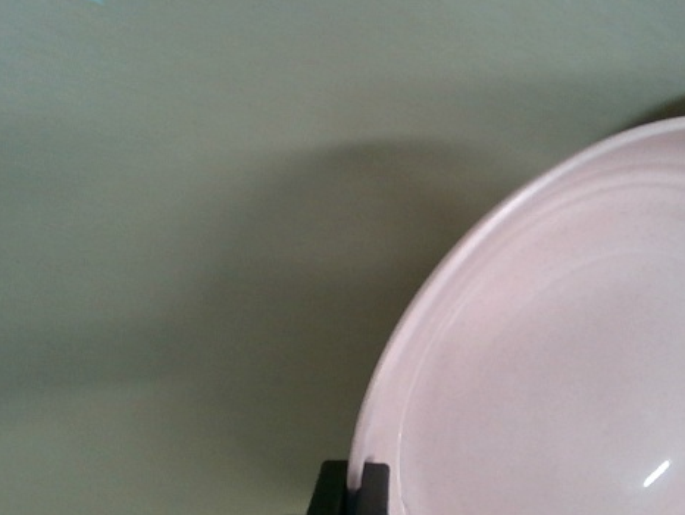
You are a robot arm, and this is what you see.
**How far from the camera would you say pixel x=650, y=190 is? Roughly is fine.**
150 mm

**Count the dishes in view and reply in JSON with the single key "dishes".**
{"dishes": 1}

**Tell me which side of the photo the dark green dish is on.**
The dish is on the right side, but it's pale pink rather than dark green.

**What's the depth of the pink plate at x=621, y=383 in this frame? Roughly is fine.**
174 mm

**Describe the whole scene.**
A glossy, pale pink round dish is partly in view on a plain grey-green surface, with a soft shadow beside it. Dark gripper tips at the bottom edge are at the dish's rim.

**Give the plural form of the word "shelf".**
The plural of "shelf" is "shelves".

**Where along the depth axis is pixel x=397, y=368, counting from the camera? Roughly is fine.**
150 mm

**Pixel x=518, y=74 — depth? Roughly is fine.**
262 mm

